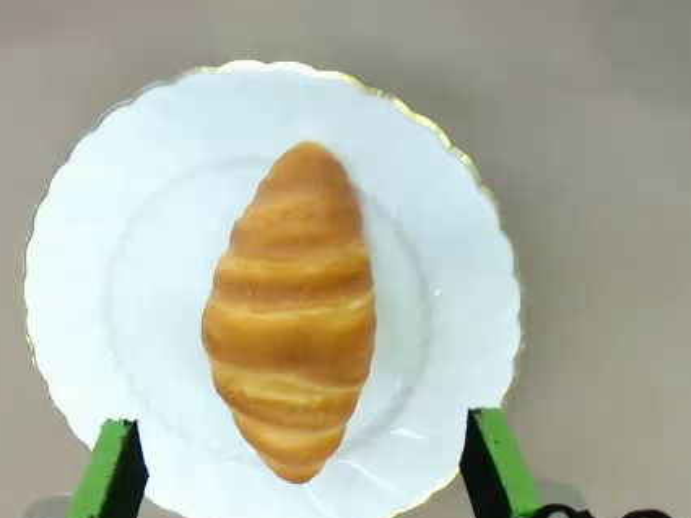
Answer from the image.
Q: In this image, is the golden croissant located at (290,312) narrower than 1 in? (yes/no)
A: No
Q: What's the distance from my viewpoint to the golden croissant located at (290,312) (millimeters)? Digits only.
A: 213
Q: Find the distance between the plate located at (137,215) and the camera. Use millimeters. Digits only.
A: 245
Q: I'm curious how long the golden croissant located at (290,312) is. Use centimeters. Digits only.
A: 12.3
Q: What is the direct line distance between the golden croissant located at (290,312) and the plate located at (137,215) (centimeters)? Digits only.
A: 8.1
